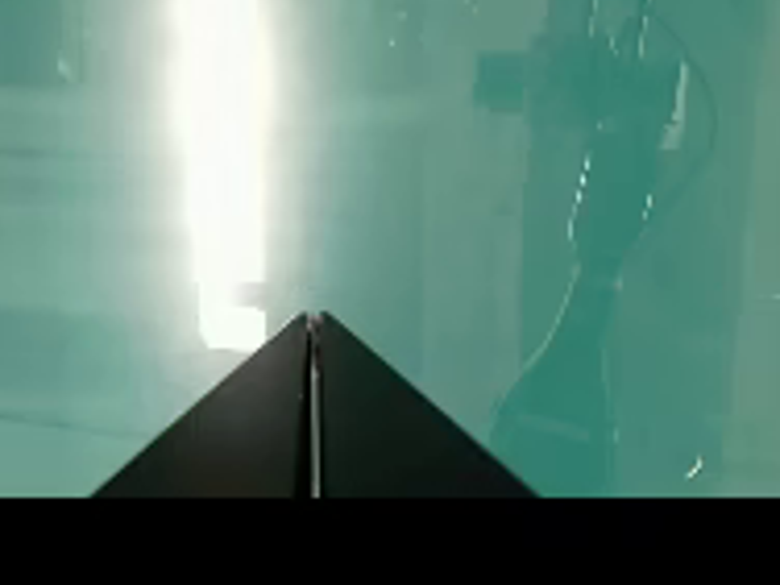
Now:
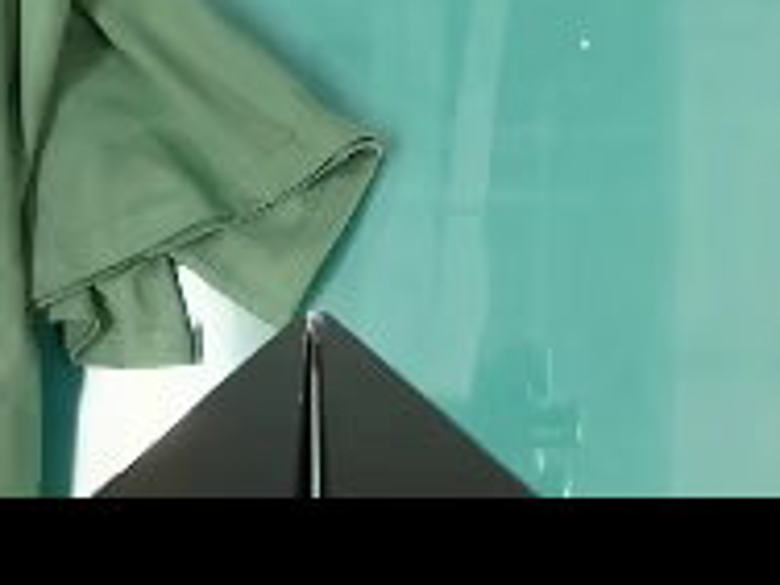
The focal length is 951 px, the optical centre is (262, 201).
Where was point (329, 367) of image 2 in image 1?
on the gripper
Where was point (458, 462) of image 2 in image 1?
on the gripper
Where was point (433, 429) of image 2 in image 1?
on the gripper
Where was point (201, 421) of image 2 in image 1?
on the gripper
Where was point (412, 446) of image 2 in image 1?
on the gripper
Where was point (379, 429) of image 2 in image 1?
on the gripper
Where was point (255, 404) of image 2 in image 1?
on the gripper
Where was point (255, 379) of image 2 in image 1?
on the gripper
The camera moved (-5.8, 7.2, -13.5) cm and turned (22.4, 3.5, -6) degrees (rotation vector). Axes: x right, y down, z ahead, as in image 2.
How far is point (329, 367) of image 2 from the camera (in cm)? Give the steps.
Same point in image 1: it moves with the camera, so can't triangulate
Depth by eye ≈ 14.6 cm
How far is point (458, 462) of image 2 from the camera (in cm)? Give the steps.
Same point in image 1: it moves with the camera, so can't triangulate
Depth by eye ≈ 11.2 cm
